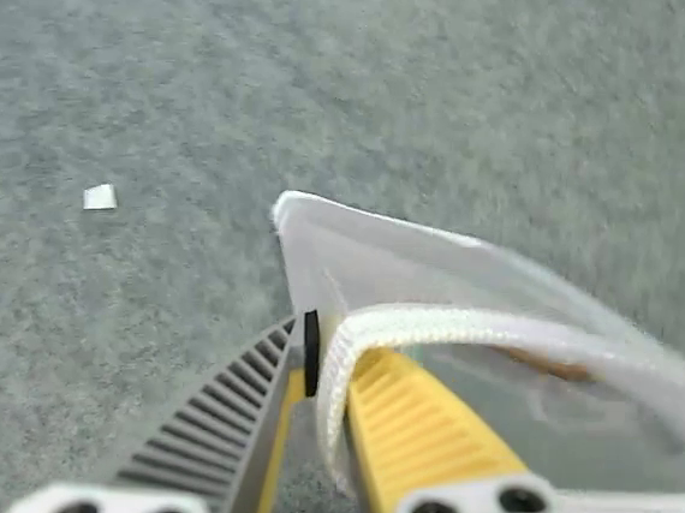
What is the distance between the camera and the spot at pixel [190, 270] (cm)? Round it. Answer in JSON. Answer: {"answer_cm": 30}
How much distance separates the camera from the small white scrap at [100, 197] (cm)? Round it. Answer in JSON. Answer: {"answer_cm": 29}
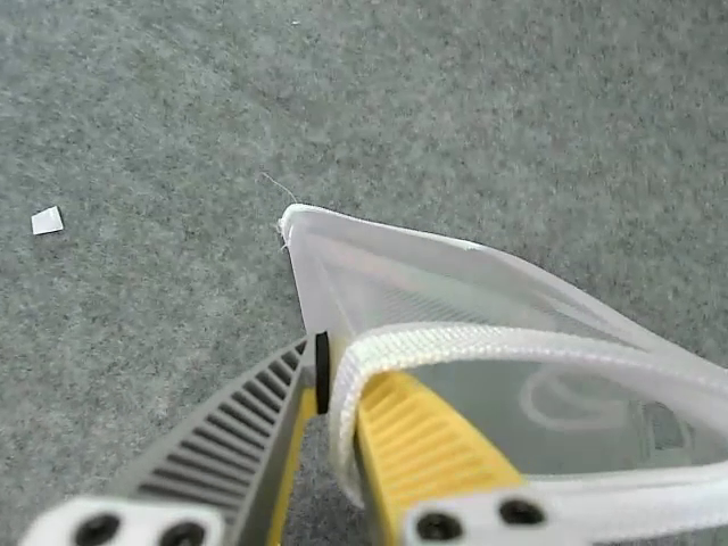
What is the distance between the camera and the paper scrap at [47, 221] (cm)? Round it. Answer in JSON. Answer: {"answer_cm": 28}
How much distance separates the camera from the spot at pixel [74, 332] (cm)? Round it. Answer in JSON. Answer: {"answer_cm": 27}
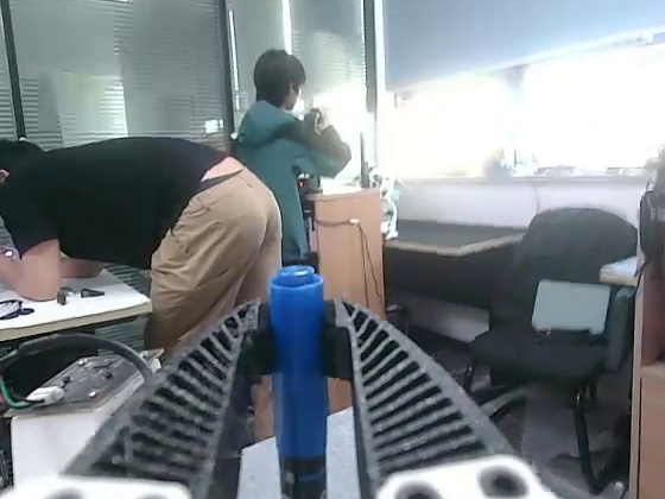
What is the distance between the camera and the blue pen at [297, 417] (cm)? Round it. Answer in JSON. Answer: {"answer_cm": 14}
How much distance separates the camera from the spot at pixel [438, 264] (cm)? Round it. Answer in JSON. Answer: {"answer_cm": 221}
